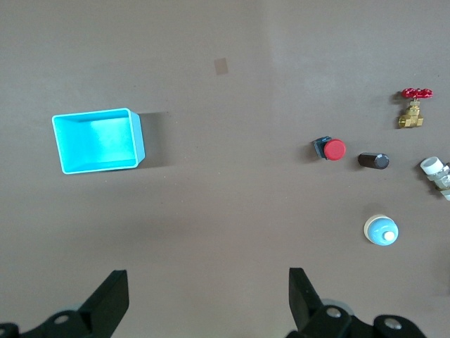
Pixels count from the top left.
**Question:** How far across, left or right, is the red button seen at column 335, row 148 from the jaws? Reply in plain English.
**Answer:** The lateral move that lines the hand up with the red button seen at column 335, row 148 is 20.1 centimetres right.

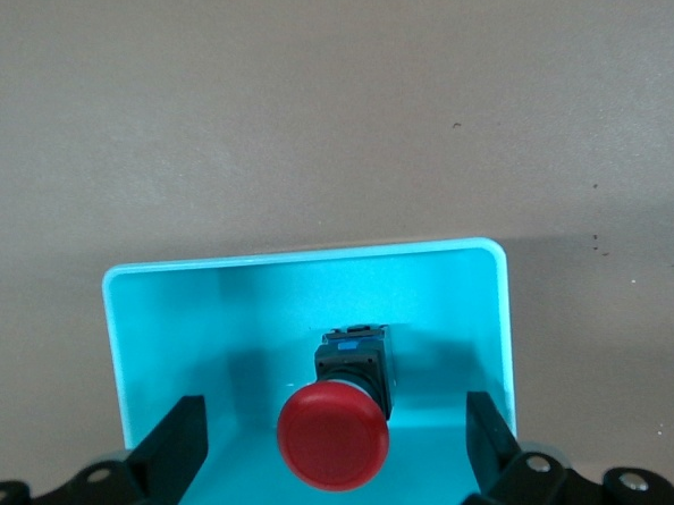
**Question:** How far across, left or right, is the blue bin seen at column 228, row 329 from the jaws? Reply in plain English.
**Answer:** The lateral move that lines the hand up with the blue bin seen at column 228, row 329 is 5.9 centimetres left.

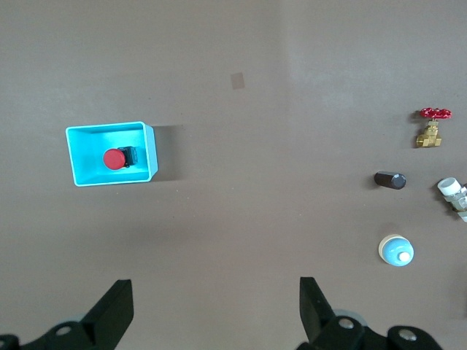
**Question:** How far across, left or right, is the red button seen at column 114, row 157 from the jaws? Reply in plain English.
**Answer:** The lateral move that lines the hand up with the red button seen at column 114, row 157 is 20.5 centimetres left.

